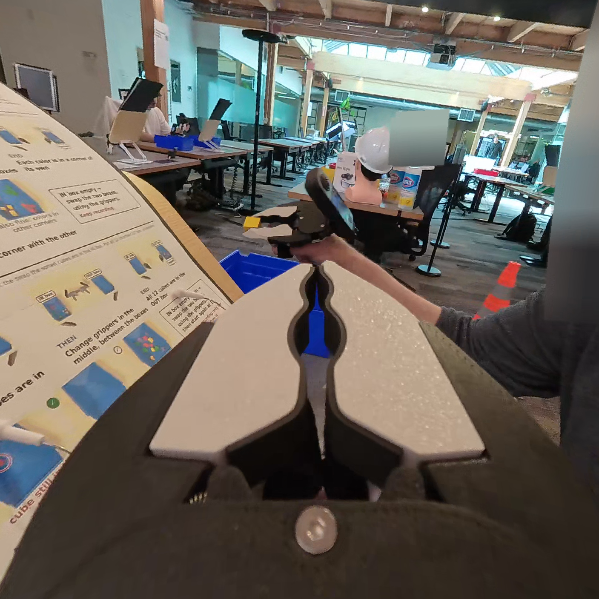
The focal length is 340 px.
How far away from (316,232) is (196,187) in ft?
13.844

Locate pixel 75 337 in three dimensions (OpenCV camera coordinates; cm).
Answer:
(-15.3, 2.6, 24.5)

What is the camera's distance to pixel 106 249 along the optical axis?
30.4cm

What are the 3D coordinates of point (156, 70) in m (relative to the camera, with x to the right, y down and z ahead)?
(-1.628, -2.628, 3.979)

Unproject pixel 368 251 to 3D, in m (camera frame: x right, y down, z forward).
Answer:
(0.501, -0.343, 2.440)

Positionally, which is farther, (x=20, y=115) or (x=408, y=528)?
(x=20, y=115)

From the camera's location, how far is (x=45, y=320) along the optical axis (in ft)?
0.770

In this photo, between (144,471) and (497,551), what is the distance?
5.6cm

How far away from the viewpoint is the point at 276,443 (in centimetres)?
7.0

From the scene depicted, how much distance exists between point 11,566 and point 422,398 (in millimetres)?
72

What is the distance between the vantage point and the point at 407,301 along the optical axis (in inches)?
21.77

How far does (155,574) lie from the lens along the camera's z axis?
0.046m

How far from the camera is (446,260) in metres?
3.751

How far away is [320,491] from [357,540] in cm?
38.5

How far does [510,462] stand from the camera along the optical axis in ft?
0.196

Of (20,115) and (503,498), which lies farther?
(20,115)

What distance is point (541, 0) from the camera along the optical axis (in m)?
3.149

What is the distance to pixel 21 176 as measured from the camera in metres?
0.277

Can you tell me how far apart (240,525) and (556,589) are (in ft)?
0.137

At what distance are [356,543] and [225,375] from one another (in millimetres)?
44
